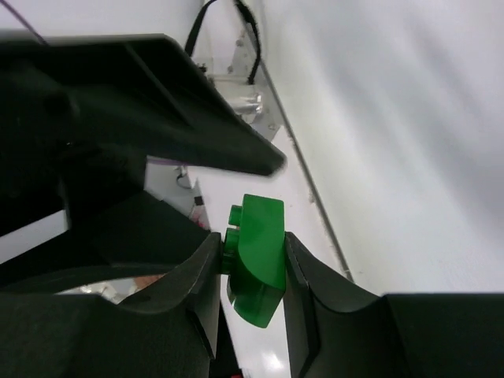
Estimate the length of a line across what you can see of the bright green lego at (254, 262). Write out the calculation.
True size ≈ 5.5 cm
Edge pixels: (254, 195), (254, 325)
Size in the image = 325 − 195 = 130 px
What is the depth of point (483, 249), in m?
0.23
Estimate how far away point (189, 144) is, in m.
0.11
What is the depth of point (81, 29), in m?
0.70
